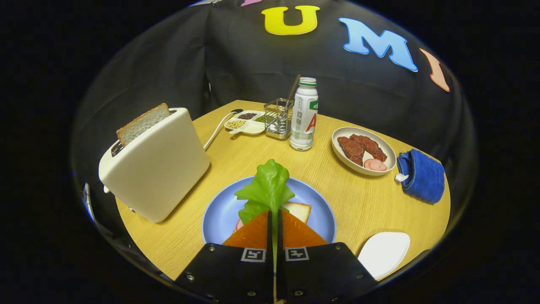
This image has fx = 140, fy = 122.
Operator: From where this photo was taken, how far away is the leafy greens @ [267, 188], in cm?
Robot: 16.0
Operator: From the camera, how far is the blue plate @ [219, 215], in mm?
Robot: 199
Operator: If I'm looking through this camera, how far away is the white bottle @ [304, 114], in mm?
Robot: 285
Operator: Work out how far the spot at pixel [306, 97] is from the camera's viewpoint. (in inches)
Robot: 10.2
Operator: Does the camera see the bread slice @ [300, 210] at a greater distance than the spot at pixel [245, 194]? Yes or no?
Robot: yes
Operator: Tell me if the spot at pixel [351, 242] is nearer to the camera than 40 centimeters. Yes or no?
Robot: yes
